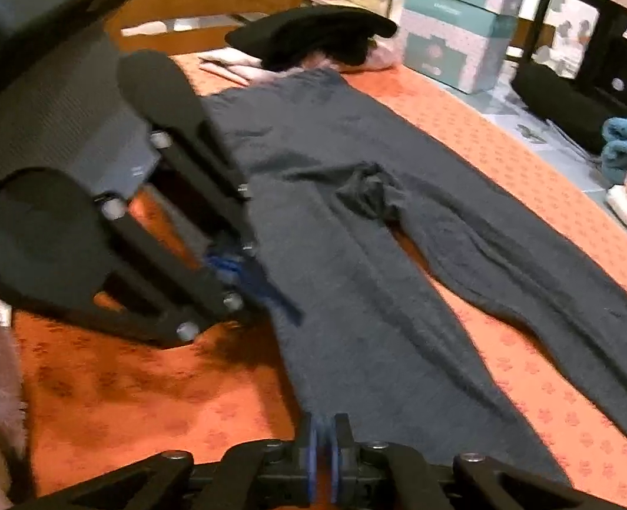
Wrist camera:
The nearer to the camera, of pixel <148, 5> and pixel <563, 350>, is pixel <563, 350>.
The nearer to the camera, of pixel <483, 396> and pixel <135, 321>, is pixel <135, 321>.
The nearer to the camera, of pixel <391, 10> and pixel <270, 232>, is pixel <270, 232>.
